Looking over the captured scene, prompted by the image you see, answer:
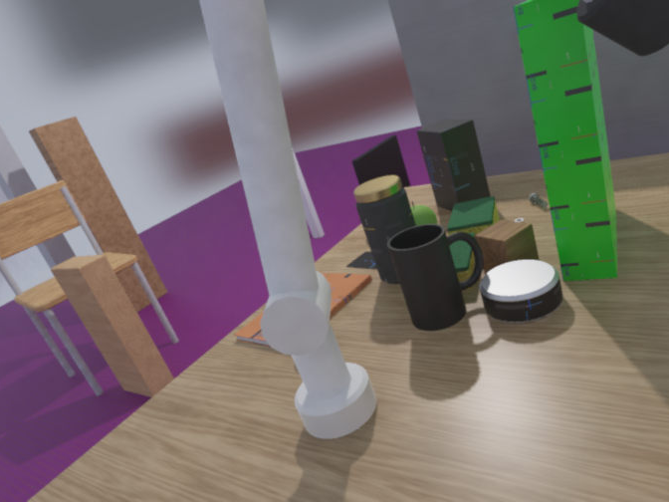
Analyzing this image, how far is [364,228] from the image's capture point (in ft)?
2.204

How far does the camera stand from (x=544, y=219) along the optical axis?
2.350ft

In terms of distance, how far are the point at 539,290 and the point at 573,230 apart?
85 mm

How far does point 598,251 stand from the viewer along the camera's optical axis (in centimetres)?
51.6

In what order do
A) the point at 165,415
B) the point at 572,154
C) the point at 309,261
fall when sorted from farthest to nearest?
the point at 165,415 → the point at 572,154 → the point at 309,261

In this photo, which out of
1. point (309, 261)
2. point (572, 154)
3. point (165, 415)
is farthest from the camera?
point (165, 415)

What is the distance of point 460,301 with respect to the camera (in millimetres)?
549

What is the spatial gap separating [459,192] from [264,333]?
0.526 metres

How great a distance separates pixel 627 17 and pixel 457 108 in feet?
2.729

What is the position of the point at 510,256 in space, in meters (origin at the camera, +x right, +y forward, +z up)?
(0.215, 0.589, -0.007)

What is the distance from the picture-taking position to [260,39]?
1.129 ft

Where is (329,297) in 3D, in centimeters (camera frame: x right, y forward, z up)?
(-0.5, 44.0, -4.2)

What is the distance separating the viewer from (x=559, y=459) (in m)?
0.346

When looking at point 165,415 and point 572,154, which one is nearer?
point 572,154

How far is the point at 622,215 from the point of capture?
2.115 ft

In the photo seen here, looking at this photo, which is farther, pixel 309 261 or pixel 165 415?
pixel 165 415

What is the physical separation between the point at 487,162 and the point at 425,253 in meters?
0.730

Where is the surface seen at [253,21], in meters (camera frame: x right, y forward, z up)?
(-0.055, 0.338, 0.156)

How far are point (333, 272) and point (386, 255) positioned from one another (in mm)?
160

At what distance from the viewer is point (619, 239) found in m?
0.591

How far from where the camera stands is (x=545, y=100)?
1.550 feet

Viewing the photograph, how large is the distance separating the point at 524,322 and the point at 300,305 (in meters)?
0.248
